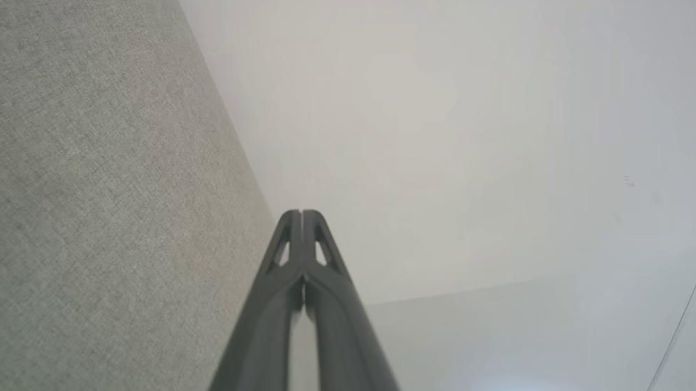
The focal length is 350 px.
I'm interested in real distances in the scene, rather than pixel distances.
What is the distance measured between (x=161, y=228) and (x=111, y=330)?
6.9cm

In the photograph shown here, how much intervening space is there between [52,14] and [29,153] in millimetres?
85

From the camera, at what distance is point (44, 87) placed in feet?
0.49

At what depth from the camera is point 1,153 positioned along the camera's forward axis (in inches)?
5.02

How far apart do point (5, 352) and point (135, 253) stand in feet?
0.25

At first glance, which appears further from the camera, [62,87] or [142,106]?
[142,106]

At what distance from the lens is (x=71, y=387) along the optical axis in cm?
14.9

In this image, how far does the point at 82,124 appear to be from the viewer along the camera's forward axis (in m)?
0.17

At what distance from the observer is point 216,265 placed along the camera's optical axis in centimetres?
27.5

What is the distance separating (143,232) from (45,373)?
3.35 inches

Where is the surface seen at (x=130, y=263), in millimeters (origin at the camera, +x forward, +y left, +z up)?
(190, 126, -40)

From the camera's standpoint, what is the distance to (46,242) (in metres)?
0.14

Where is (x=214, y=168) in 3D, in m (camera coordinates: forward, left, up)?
(0.306, 0.123, 0.024)

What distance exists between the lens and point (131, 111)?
0.21m

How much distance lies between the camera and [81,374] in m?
0.15

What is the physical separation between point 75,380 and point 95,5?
0.22m

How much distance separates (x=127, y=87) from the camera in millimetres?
211

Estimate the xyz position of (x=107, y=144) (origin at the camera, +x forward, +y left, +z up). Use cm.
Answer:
(18.5, 14.1, 3.0)

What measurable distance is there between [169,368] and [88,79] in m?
0.18

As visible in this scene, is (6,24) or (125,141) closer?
(6,24)
